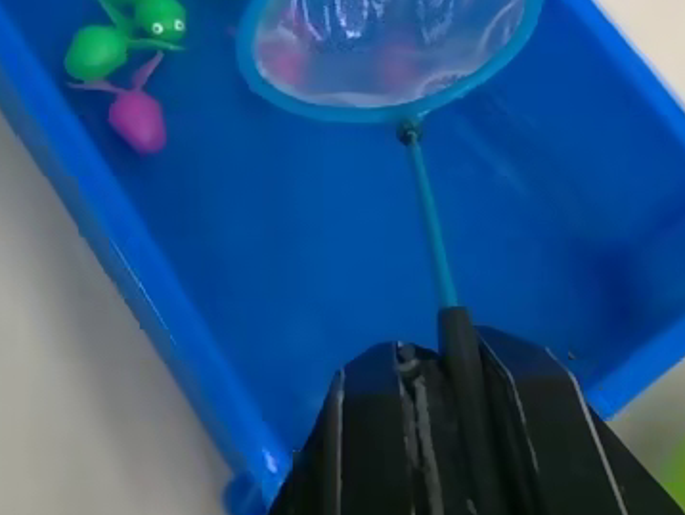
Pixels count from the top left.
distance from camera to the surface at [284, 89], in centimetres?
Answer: The estimated depth of the surface at [284, 89] from the camera is 19.7 cm.
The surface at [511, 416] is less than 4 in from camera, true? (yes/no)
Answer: Yes
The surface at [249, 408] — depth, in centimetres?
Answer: From the viewpoint of this photo, the surface at [249, 408] is 18.0 cm away.
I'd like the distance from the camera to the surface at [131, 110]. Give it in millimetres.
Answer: The estimated depth of the surface at [131, 110] from the camera is 255 mm.
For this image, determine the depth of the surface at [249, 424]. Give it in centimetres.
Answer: From the viewpoint of this photo, the surface at [249, 424] is 17.8 cm away.
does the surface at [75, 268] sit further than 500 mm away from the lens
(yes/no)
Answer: No
